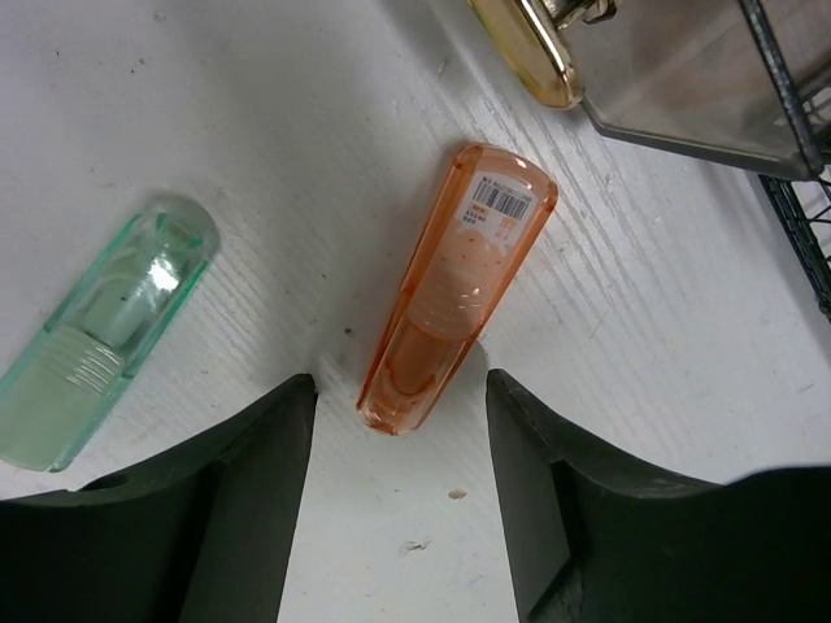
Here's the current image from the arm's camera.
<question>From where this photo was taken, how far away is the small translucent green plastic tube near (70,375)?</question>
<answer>13.0 cm</answer>
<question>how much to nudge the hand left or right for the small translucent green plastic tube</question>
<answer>left: 8.4 cm</answer>
